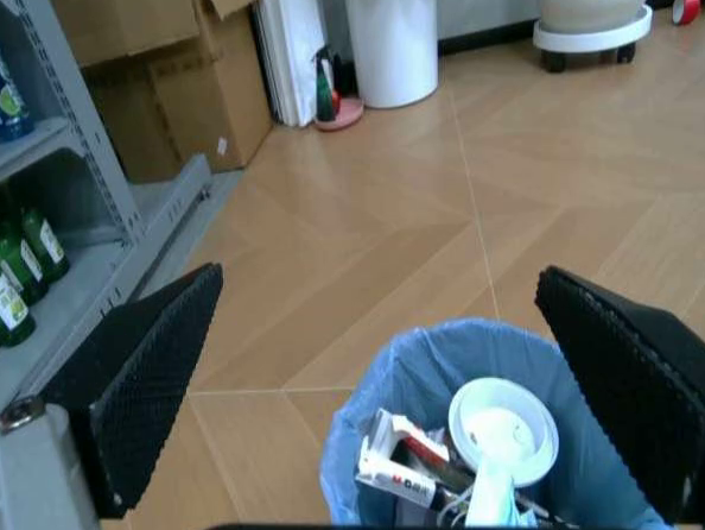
1. What's the distance from my viewpoint to the printed wrapper at (x=404, y=471)? (in metres)
Its depth is about 0.3 metres.
2. What's the distance from my viewpoint to the point at (x=623, y=79)? (in metres)
Its depth is about 1.4 metres.
3. What's the distance from my viewpoint to the point at (x=544, y=461)? (in metres)
Its depth is about 0.3 metres.
4. What's the distance from my viewpoint to the point at (x=397, y=284)? (in metres)
Its depth is about 0.9 metres.
5. What's the distance from my viewpoint to the point at (x=481, y=150)? (in metres)
Its depth is about 1.2 metres.
6. What's the distance from my viewpoint to the point at (x=449, y=45)? (in metres)
Its depth is about 2.0 metres.
7. Please verify whether the lens is less than 1.2 metres from the point at (x=376, y=114).
no
